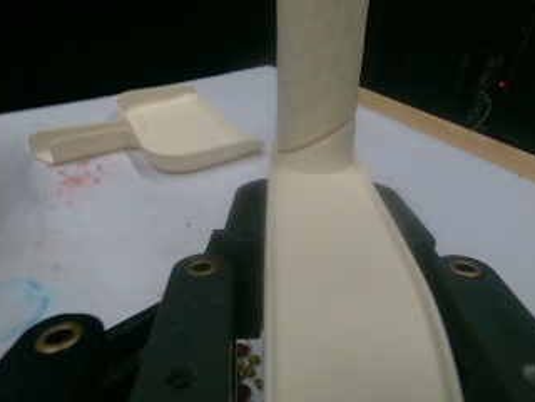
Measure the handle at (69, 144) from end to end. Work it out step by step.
Real span ≈ 8.6 cm
Edges: (32, 150), (132, 135)
Span in pixels = √((132 − 32)² + (150 − 135)²) = 101 px
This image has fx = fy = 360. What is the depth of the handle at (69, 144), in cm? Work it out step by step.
Distance = focal length × real span / span in pixels = 360 × 8.6 / 101 = 30.7 cm
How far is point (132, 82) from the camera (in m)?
0.620
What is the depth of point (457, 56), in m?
1.385
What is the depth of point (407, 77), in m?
1.349
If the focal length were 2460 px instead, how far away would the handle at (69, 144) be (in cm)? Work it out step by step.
Distance = focal length × real span / span in pixels = 2460 × 8.6 / 101 = 209.5 cm
